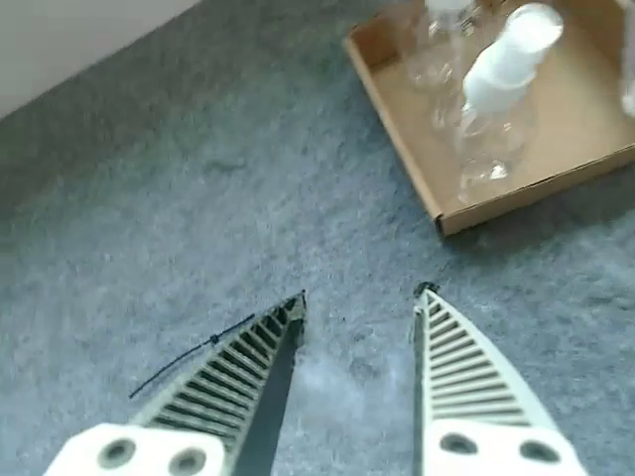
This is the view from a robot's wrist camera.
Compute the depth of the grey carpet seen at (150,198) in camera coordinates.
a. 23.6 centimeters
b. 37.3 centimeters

b

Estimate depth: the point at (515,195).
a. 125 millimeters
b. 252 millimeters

b

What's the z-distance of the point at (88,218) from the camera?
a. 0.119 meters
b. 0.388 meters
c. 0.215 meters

b

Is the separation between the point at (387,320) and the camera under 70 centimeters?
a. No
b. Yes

b

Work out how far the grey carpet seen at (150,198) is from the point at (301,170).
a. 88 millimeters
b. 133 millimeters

b

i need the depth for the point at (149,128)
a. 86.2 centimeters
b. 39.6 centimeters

b

